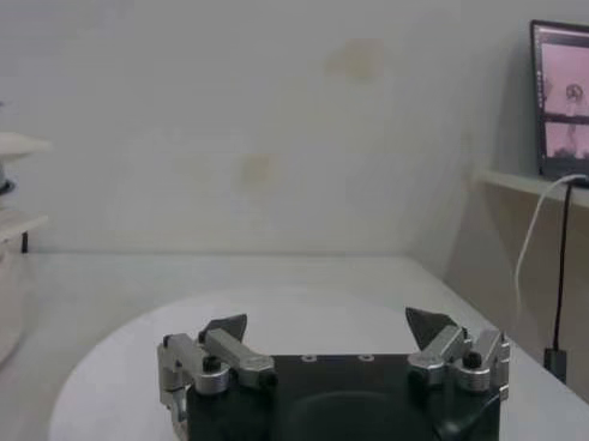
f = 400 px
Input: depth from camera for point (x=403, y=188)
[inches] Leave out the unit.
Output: 26.6
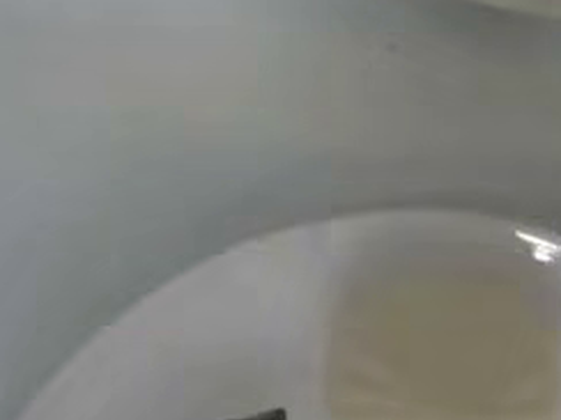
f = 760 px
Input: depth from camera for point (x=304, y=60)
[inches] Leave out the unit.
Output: 11.1
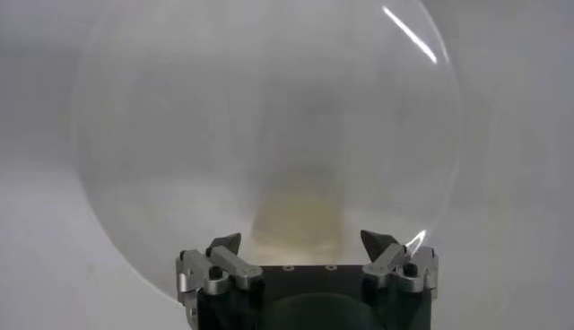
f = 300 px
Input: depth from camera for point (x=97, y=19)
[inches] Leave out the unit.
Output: 9.1
